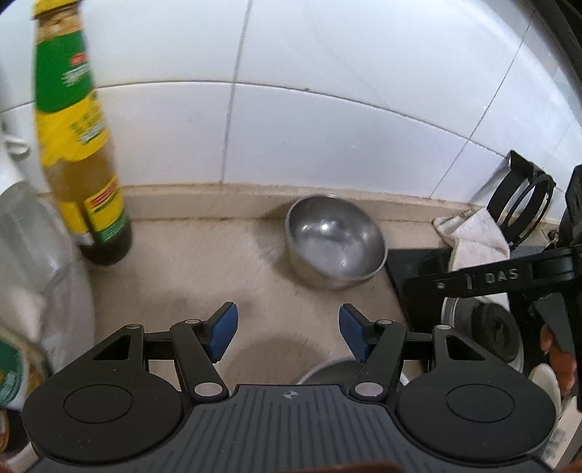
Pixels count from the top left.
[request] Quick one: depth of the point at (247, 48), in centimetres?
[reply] 18.9
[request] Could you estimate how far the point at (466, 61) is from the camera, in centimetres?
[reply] 21.3
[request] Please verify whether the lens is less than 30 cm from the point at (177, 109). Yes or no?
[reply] Yes.
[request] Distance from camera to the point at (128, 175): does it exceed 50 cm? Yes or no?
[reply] No.
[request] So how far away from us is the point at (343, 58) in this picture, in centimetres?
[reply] 21.0
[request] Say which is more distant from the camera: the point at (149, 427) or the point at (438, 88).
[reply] point at (438, 88)
